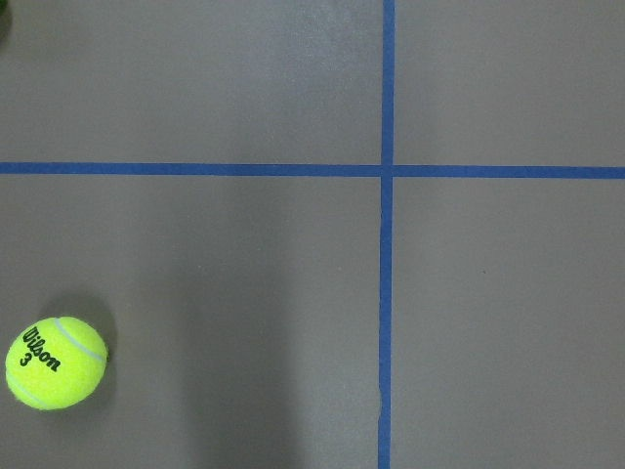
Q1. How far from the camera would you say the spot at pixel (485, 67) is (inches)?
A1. 15.2 in

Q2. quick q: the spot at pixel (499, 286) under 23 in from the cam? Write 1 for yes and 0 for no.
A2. 1

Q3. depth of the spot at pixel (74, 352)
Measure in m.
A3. 0.330 m

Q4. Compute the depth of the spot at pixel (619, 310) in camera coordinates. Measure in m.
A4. 0.375 m

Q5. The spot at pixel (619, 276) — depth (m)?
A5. 0.376 m

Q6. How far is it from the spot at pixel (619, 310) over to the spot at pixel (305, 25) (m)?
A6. 0.360 m

